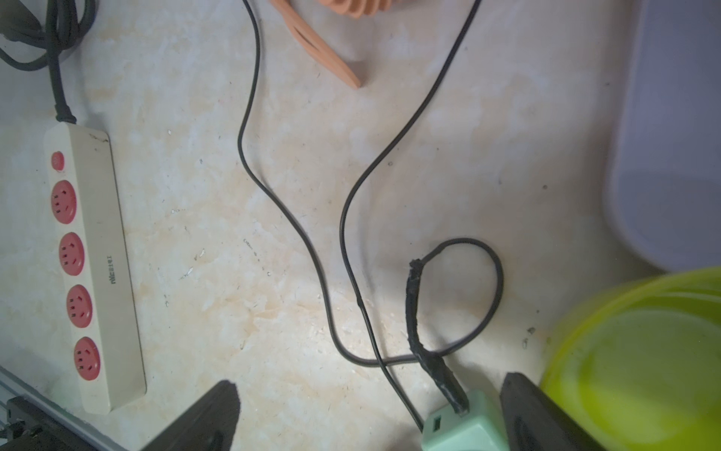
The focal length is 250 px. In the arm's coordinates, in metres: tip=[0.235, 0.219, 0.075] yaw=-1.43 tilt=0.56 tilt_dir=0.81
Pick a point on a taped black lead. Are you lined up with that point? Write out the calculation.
Taped black lead: at (412, 309)
Where the gripper would land: (397, 325)
Gap right in the picture ≈ 0.012 m
Gap up in the picture ≈ 0.016 m
Picture right, in the arm's axes = (cos(yaw), sin(yaw)) = (cos(-1.43), sin(-1.43)) = (0.140, -0.990)
Picture up, in the arm's axes = (-sin(yaw), cos(yaw)) = (0.990, 0.140)
Move = gap right * picture right + gap up * picture up = 0.012 * (0.140, -0.990) + 0.016 * (0.990, 0.140) = (0.018, -0.010) m
New position = tip + move = (0.235, 0.219) + (0.018, -0.010) = (0.253, 0.209) m
Length of the move = sqrt(0.018^2 + (-0.010)^2) = 0.021 m
Lined up (within 0.02 m)? 0.021 >= 0.02, so no
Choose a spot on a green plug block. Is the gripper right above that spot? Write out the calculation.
Green plug block: at (460, 427)
Where the gripper would land: (397, 325)
Gap right in the picture ≈ 0.037 m
Gap up in the picture ≈ -0.037 m
Picture right, in the arm's axes = (cos(yaw), sin(yaw)) = (cos(-1.43), sin(-1.43)) = (0.140, -0.990)
Picture up, in the arm's axes = (-sin(yaw), cos(yaw)) = (0.990, 0.140)
Move = gap right * picture right + gap up * picture up = 0.037 * (0.140, -0.990) + (-0.037) * (0.990, 0.140) = (-0.031, -0.042) m
New position = tip + move = (0.235, 0.219) + (-0.031, -0.042) = (0.204, 0.177) m
Length of the move = sqrt((-0.031)^2 + (-0.042)^2) = 0.052 m
Lined up (within 0.02 m)? 0.052 >= 0.02, so no
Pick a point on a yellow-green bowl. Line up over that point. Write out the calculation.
Yellow-green bowl: at (639, 359)
Where the gripper would land: (397, 325)
Gap right in the picture ≈ 0.109 m
Gap up in the picture ≈ 0.004 m
Picture right, in the arm's axes = (cos(yaw), sin(yaw)) = (cos(-1.43), sin(-1.43)) = (0.140, -0.990)
Picture up, in the arm's axes = (-sin(yaw), cos(yaw)) = (0.990, 0.140)
Move = gap right * picture right + gap up * picture up = 0.109 * (0.140, -0.990) + 0.004 * (0.990, 0.140) = (0.019, -0.107) m
New position = tip + move = (0.235, 0.219) + (0.019, -0.107) = (0.254, 0.112) m
Length of the move = sqrt(0.019^2 + (-0.107)^2) = 0.109 m
Lined up before moving (within 0.02 m)? 0.109 >= 0.02, so no
